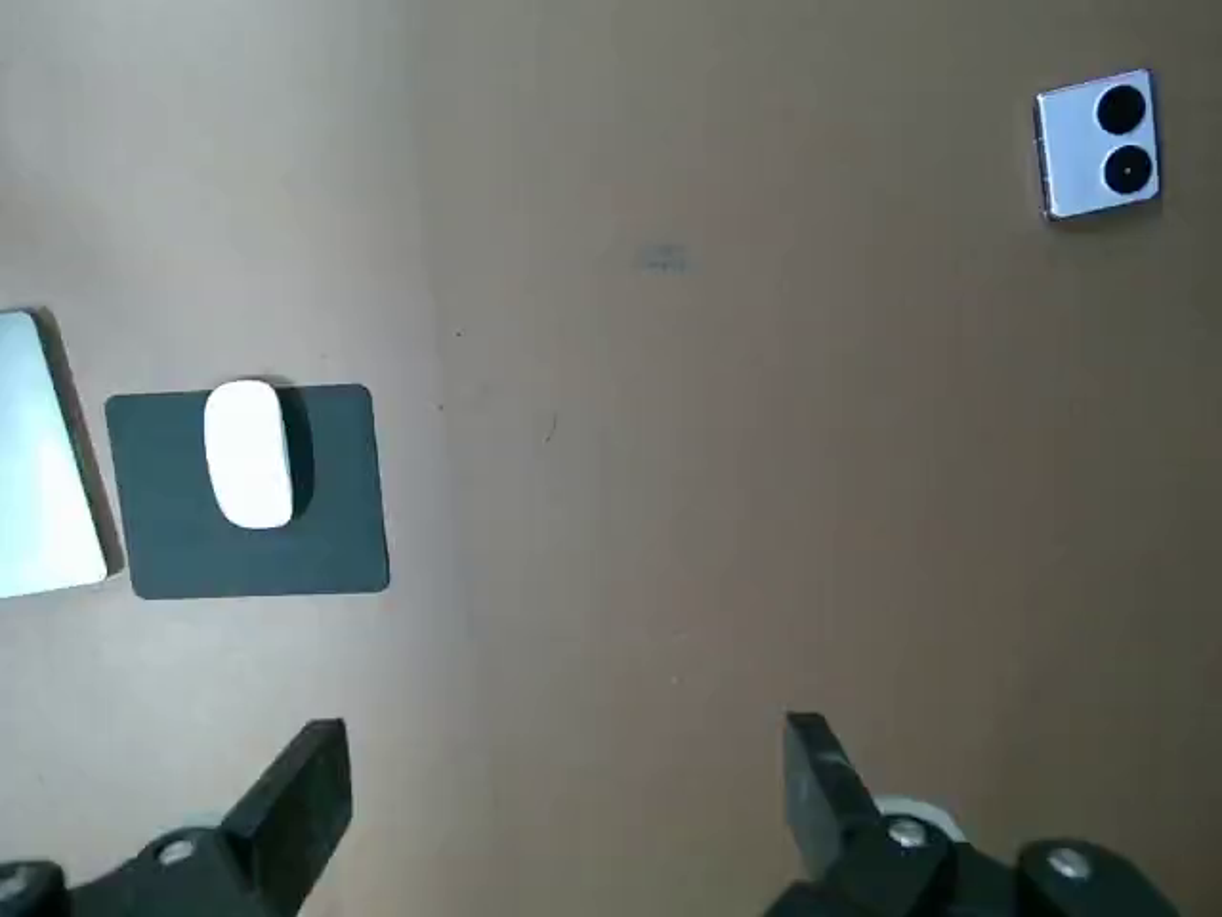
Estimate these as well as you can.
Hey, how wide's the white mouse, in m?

0.065 meters

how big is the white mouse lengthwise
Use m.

0.113 meters

